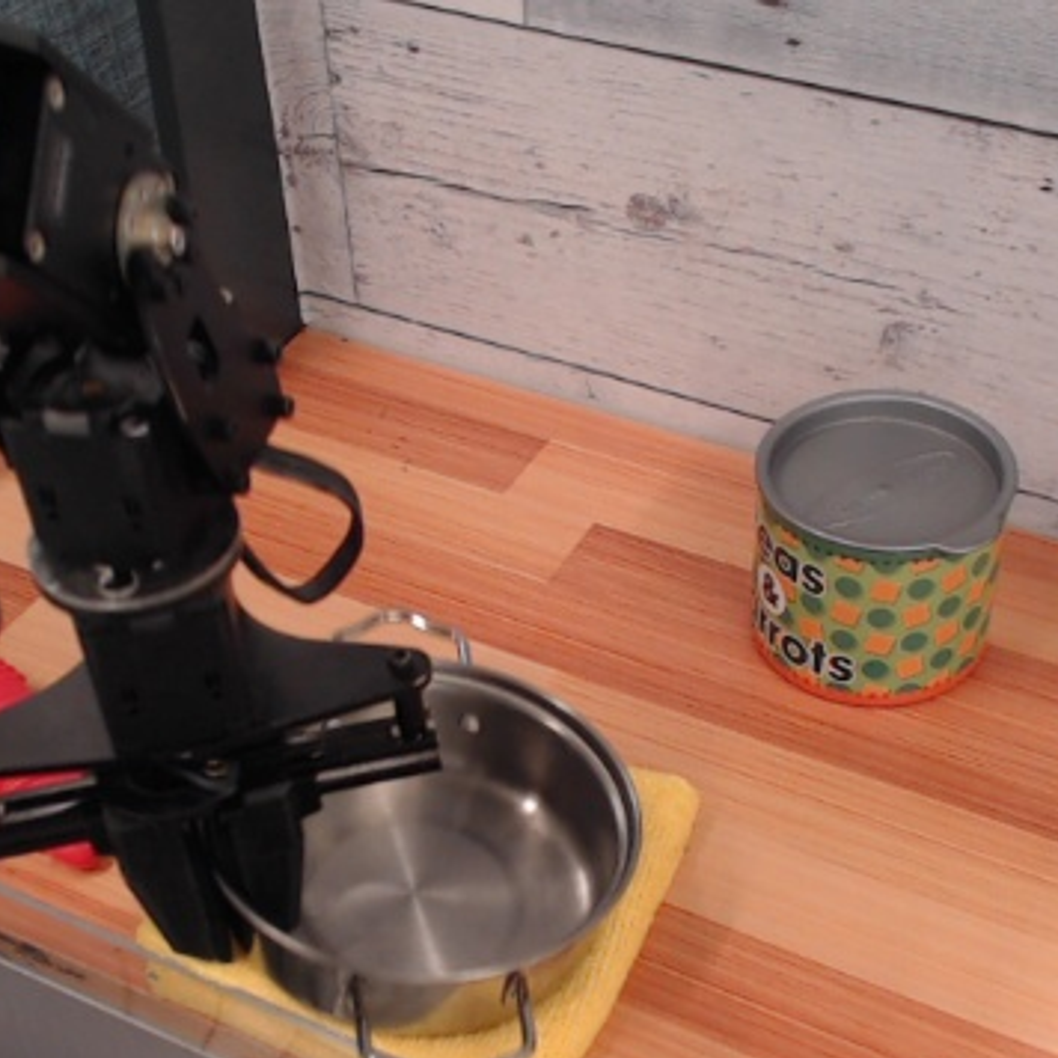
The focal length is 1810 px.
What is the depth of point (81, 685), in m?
0.38
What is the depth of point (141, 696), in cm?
35.6
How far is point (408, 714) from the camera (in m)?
0.39
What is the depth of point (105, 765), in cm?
36.6
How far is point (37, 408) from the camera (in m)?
0.32
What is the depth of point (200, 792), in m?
0.39
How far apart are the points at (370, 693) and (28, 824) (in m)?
0.08
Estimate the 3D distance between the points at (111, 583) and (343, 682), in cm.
6.1
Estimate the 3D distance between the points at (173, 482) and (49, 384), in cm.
2.7
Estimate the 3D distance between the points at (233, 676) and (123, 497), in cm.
4.9
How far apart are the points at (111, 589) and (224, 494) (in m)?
0.03
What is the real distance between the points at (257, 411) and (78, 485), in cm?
3.7
